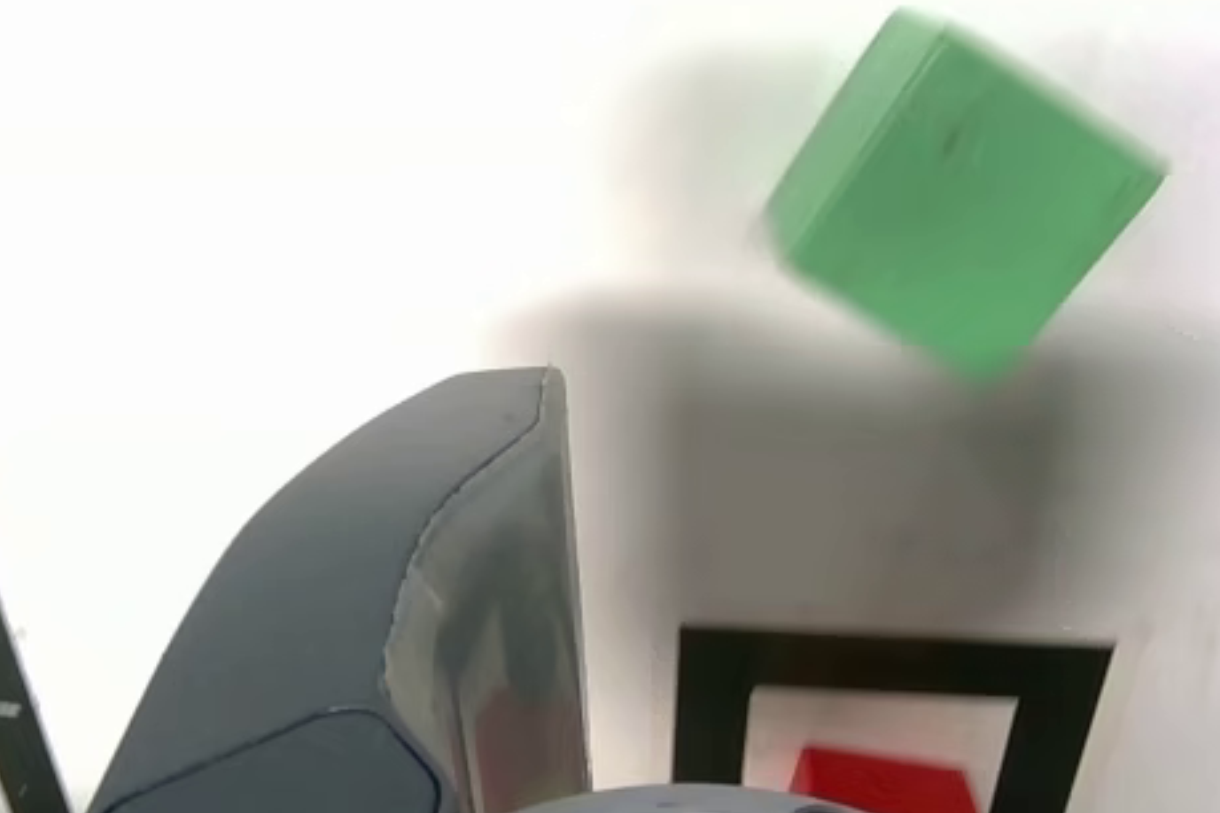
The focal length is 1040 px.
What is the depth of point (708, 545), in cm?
23.0
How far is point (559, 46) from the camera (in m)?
0.185
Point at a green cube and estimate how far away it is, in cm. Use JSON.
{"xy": [952, 192], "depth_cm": 15.1}
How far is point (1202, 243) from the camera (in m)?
0.188
